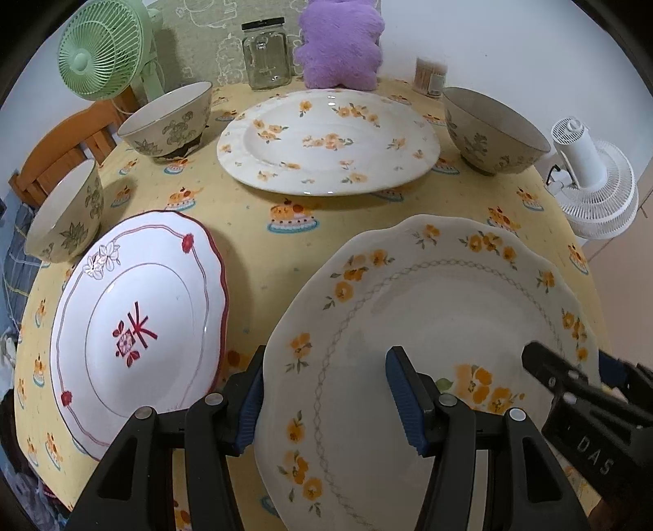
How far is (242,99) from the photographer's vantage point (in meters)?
0.309

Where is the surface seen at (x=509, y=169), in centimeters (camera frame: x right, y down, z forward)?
(17.5, -11.2, 17.9)

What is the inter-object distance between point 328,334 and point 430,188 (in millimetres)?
165

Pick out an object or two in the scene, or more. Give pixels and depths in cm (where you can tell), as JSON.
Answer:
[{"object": "oval flowered platter", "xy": [327, 141], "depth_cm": 22.5}, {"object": "green fan", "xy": [102, 49]}, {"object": "red-trimmed white plate", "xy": [139, 327], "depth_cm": 13.6}, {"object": "orange wooden chair", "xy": [53, 159]}, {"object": "purple plush cushion", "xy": [339, 41]}, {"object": "glass jar", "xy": [265, 53]}]

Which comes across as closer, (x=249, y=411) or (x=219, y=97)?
(x=249, y=411)

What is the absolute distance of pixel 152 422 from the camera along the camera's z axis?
0.056 m

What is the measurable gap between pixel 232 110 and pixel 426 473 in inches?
17.56

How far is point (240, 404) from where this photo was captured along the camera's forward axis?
0.073 m

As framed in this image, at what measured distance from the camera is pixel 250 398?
0.079m

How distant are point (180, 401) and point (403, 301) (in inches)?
4.96

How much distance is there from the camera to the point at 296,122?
9.25 inches

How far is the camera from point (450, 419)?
2.50 inches

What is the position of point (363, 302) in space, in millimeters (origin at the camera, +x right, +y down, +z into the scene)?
(17, 8, 124)

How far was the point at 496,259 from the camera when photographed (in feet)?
0.443

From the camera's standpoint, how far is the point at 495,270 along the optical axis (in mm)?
135

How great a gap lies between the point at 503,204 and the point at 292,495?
0.274 metres

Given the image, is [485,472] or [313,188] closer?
[485,472]

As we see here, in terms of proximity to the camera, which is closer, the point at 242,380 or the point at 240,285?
the point at 242,380
